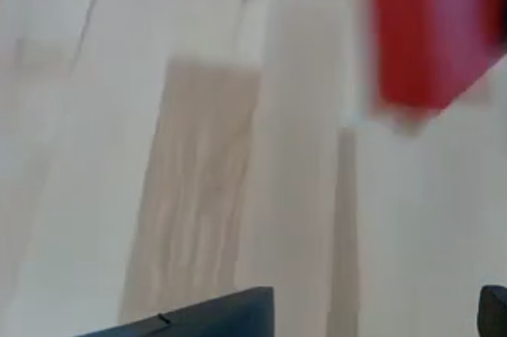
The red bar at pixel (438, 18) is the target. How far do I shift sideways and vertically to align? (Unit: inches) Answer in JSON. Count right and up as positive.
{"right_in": 0.4, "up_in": 2.3}

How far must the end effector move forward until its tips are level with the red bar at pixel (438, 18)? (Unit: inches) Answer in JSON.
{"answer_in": 0.2}

